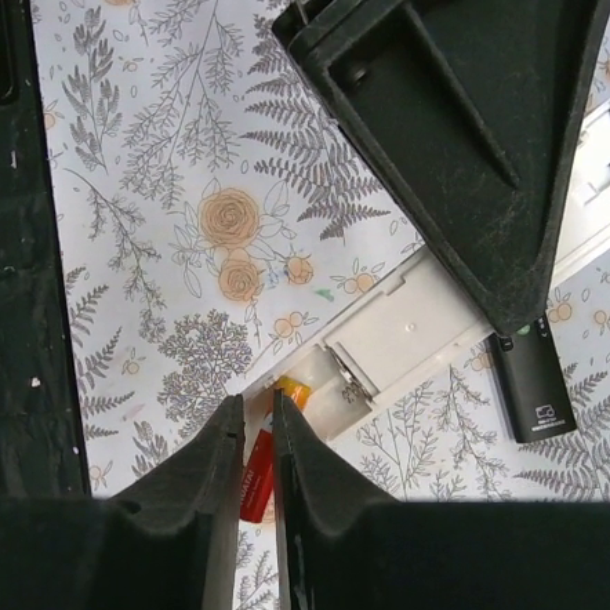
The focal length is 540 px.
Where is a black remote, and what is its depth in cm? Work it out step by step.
Pixel: (525, 358)
Endpoints: (501, 390), (562, 372)
Size in pixels = sqrt((562 - 501)^2 + (390 - 372)^2) = 64 px
Real size: about 3.9 cm
Depth = focal length * real size / size in pixels = 540 * 3.9 / 64 = 32.9 cm
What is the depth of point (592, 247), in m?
0.13
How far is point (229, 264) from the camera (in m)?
0.36
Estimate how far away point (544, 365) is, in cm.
33.9
